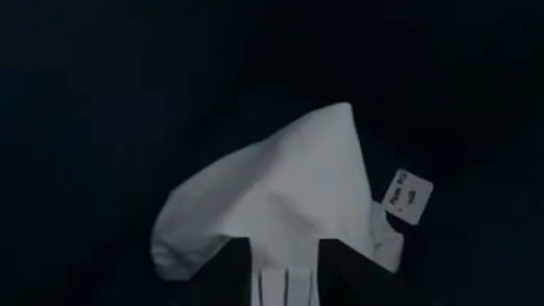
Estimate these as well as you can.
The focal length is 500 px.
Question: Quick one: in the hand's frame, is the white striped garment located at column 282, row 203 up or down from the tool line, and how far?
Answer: Down: 0.076 meters

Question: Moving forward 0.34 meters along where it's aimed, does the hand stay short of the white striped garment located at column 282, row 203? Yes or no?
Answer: No

